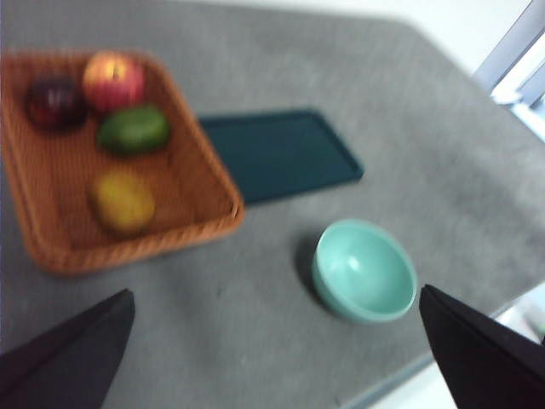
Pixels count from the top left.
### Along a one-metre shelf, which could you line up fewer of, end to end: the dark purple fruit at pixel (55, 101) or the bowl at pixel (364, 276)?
The bowl

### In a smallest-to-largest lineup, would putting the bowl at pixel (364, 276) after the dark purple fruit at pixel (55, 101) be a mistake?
No

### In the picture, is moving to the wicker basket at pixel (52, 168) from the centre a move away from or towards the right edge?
Away from

